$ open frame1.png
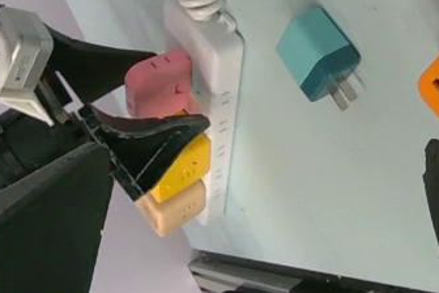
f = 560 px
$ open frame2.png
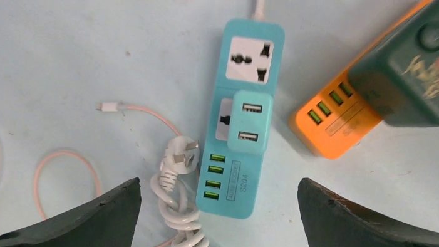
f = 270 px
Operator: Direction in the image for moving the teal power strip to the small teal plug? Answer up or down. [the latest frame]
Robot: down
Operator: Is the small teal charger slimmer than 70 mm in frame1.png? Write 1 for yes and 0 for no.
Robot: 1
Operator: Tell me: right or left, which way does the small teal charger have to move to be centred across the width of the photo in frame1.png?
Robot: left
